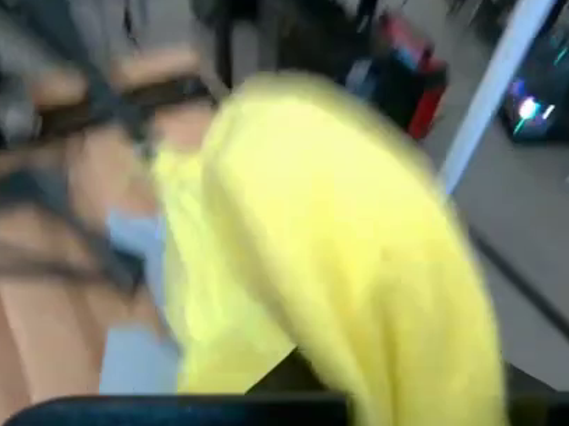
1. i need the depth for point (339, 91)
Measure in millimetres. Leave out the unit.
1374
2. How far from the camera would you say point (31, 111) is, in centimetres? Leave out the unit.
78.7
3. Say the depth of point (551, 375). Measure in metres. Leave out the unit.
1.429
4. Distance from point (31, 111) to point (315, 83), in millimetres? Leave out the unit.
828
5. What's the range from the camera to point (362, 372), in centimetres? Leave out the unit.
6.3
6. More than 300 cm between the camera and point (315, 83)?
No.
